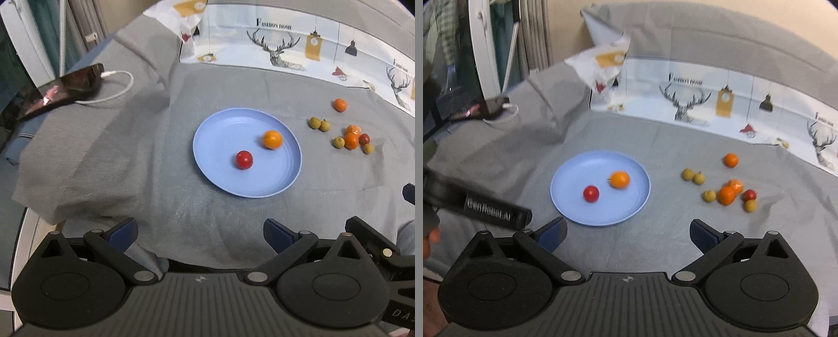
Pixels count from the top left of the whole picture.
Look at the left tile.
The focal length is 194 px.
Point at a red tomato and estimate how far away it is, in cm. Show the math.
Pixel: (244, 160)
Edges: (244, 150), (244, 170)
Apparent size = 170 − 150 = 20 px
Physical size ≈ 3.2 cm
Distance = focal length × physical size / apparent size = 194 × 3.2 / 20 = 31.0 cm
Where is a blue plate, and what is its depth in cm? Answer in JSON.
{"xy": [220, 134], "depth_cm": 36.4}
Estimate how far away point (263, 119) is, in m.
0.371
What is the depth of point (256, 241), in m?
0.275
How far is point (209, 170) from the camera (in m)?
0.324
